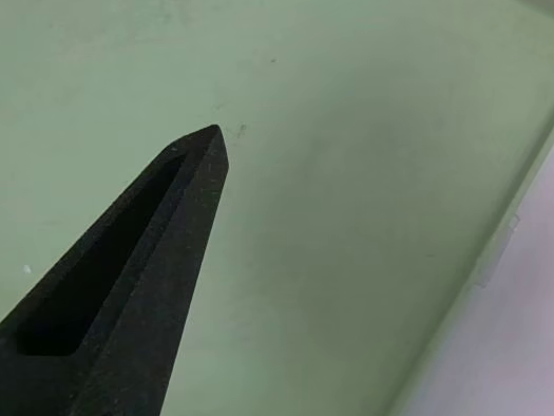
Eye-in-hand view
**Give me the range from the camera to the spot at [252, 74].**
28.3 centimeters

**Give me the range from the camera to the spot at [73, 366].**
7.7 centimeters

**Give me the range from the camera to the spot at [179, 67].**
29.0 centimeters

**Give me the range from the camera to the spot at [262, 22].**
29.0 centimeters

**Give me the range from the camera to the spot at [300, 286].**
25.2 centimeters

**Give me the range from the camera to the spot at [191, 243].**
10.8 centimeters

